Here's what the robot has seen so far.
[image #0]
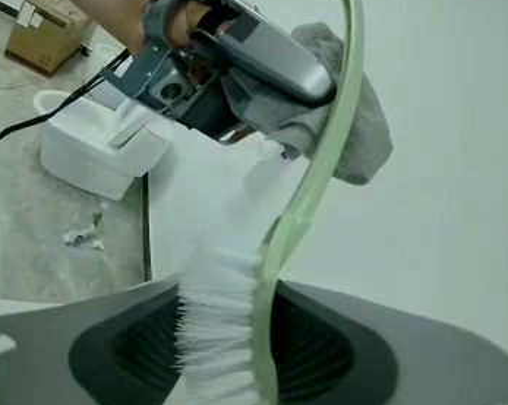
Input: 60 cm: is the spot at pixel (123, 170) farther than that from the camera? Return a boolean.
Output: True
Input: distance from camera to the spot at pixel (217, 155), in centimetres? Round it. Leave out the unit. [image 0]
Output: 102
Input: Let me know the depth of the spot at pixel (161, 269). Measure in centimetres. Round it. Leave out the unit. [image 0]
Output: 106
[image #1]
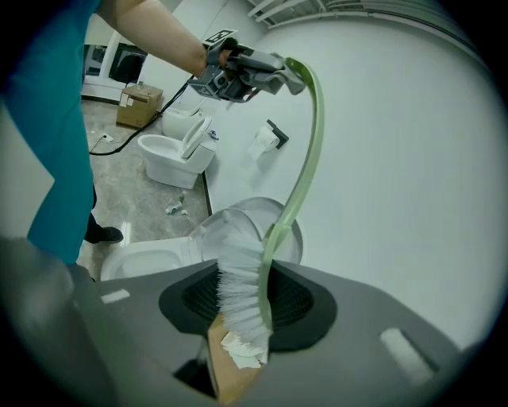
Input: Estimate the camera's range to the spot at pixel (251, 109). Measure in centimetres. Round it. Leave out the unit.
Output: 99
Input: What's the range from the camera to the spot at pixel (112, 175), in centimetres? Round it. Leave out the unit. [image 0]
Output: 109
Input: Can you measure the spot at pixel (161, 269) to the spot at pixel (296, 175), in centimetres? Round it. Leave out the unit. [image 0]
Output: 82
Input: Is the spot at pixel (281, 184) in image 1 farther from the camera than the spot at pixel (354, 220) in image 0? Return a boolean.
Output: True
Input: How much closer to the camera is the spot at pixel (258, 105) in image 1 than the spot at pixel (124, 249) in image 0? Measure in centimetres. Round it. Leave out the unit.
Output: 18
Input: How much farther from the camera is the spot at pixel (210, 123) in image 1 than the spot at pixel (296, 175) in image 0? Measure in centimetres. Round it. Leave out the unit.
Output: 21
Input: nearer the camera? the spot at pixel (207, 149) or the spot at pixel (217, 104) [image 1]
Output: spot at pixel (207, 149)
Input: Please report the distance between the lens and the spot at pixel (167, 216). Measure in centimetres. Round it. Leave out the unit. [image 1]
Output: 98
